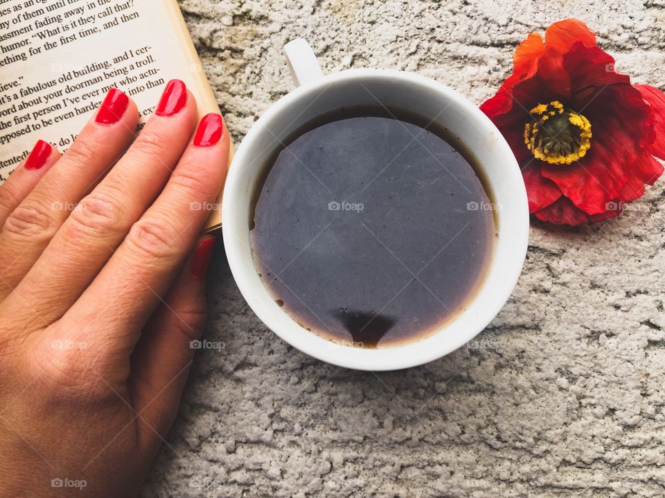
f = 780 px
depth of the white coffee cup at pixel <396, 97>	249 millimeters
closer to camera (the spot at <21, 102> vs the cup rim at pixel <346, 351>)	The cup rim at pixel <346, 351>
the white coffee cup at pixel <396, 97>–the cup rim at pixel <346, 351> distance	83 millimeters
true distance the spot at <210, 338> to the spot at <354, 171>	89 millimeters
